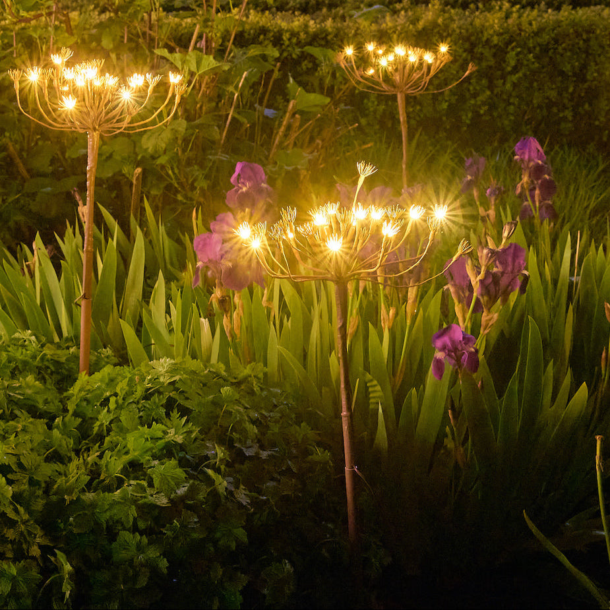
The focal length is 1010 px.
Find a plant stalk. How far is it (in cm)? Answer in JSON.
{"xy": [347, 409], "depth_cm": 164.7}
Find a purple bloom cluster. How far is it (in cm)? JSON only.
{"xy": [225, 236], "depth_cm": 212.9}
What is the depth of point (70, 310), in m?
2.404
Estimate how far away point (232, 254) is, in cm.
205.5
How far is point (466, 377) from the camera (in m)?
1.855
